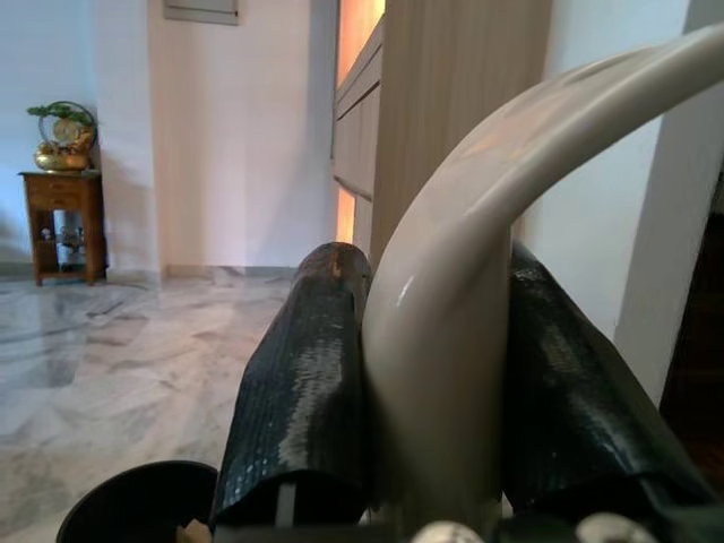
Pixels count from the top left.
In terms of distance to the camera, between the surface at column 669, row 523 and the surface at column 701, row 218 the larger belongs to the surface at column 701, row 218.
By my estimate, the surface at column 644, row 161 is 34.7 inches from the camera.
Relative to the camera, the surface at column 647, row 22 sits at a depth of 34.7 inches.
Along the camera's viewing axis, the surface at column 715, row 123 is 31.7 inches out.
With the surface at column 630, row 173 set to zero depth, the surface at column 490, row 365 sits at -33.6 inches.
